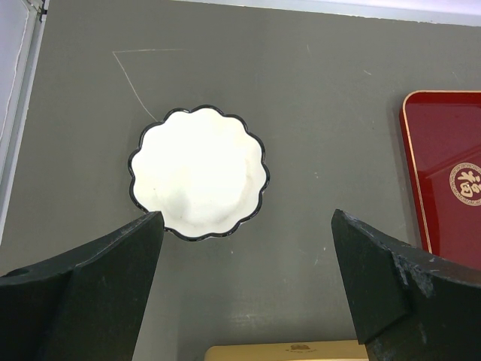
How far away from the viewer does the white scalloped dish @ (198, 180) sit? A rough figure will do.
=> 0.32 m
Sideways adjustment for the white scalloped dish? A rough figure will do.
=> left 0.05 m
